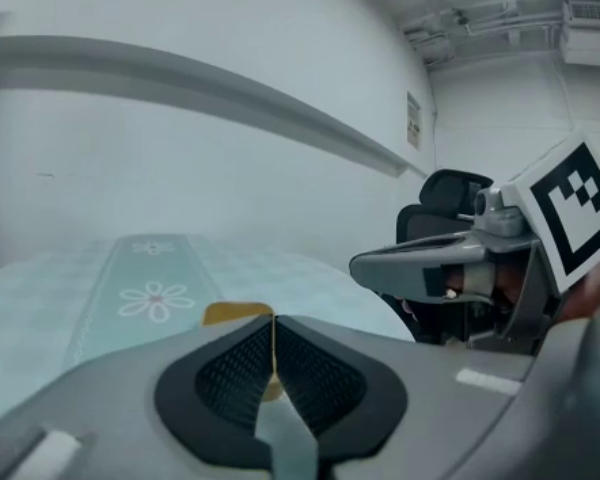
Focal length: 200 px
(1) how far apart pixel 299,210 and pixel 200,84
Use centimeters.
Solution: 89.0
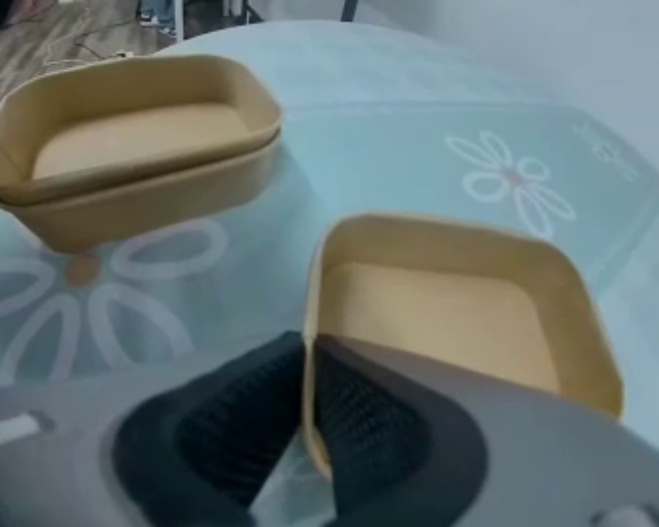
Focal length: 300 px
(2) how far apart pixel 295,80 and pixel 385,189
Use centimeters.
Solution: 17.9
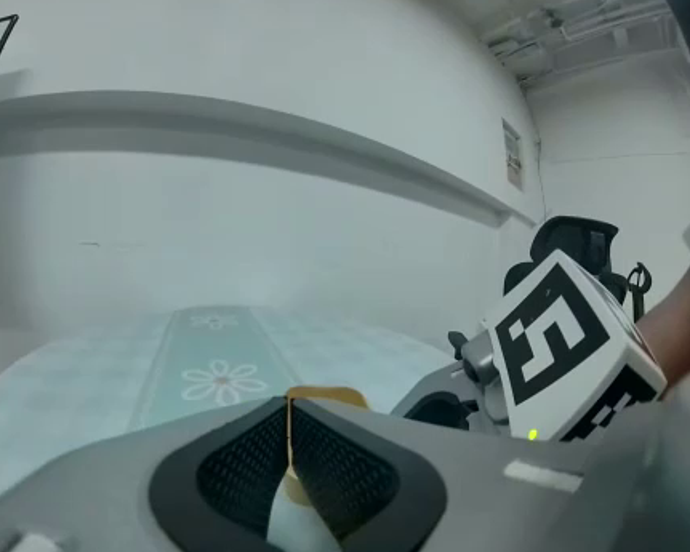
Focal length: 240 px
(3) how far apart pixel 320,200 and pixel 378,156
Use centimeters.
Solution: 39.6
